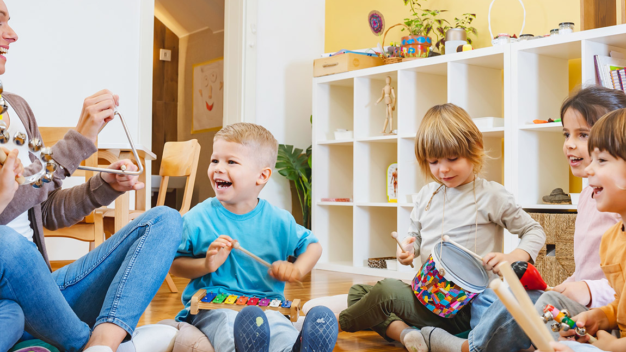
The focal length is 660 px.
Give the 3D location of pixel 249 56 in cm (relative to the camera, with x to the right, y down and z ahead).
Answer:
(-43, -81, 451)

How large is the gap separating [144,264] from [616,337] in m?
0.96

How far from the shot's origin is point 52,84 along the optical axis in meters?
3.89

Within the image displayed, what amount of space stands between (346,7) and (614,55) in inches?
85.7

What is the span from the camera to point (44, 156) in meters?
1.21

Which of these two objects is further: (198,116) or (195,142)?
(198,116)

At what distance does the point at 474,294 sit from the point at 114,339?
0.86 meters

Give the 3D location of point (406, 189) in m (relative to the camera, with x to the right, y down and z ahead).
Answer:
(0.53, 0.07, 3.72)

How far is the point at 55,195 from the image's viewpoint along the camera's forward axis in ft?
5.16

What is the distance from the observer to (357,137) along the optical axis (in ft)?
13.2

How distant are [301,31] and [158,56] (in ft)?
5.82

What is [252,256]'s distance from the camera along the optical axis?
62.5 inches

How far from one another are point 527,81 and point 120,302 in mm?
2444

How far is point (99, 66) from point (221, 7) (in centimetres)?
170

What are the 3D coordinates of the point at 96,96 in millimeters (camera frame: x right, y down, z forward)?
(-457, -169, 1404)

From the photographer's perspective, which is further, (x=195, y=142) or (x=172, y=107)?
(x=172, y=107)

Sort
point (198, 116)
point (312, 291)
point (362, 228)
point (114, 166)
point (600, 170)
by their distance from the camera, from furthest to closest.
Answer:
point (198, 116) > point (362, 228) > point (312, 291) > point (114, 166) > point (600, 170)

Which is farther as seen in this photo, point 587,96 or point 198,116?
point 198,116

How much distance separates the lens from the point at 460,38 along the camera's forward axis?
360 centimetres

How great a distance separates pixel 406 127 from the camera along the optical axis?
3775 millimetres

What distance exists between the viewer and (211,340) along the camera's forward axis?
1.54 meters

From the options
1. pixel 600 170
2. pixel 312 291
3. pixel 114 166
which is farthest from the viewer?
pixel 312 291

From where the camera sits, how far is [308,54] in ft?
15.9
